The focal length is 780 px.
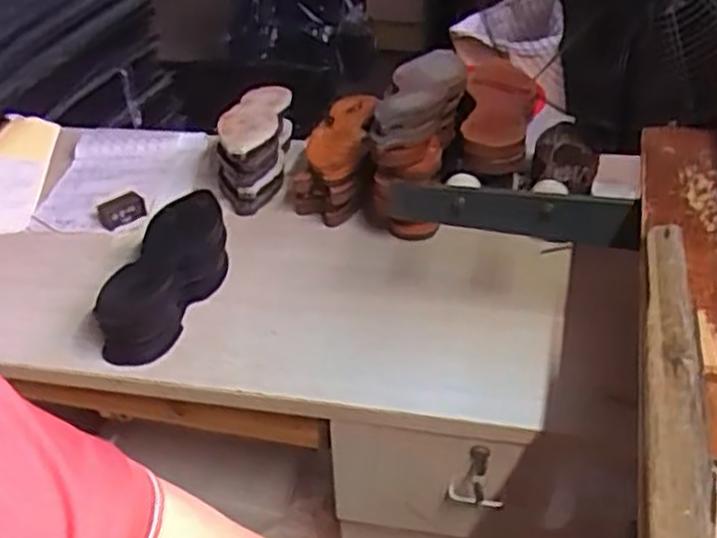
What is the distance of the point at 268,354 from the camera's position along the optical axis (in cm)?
98.5

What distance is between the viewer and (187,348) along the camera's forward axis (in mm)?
993

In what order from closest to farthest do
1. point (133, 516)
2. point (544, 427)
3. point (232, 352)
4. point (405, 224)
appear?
point (133, 516), point (544, 427), point (232, 352), point (405, 224)

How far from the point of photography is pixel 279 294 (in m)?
1.100

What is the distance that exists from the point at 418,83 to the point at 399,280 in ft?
1.081

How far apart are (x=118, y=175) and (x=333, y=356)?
0.635m

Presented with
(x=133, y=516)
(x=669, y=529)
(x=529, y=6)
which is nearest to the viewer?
(x=133, y=516)

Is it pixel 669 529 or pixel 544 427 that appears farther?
pixel 544 427

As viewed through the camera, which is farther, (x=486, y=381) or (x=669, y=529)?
(x=486, y=381)

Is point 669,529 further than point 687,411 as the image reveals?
No

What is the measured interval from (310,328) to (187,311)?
0.168 meters

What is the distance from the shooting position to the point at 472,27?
240.0 cm

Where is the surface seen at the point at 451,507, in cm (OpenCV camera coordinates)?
(11.2, 28.7, 94.6)

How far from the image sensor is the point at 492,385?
0.911 m

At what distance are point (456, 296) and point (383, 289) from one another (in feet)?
0.341

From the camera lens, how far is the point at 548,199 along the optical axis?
903 mm

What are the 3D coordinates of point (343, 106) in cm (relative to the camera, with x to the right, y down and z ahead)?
(-2.6, -28.2, 136.0)

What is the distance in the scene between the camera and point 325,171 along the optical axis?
121.6 centimetres

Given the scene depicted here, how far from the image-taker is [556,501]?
0.870 metres

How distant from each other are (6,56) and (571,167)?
1.383 meters

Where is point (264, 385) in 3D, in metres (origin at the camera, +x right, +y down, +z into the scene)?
(-0.111, 0.138, 0.925)

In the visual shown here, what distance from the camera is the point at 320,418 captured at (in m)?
0.929

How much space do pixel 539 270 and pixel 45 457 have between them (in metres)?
0.913
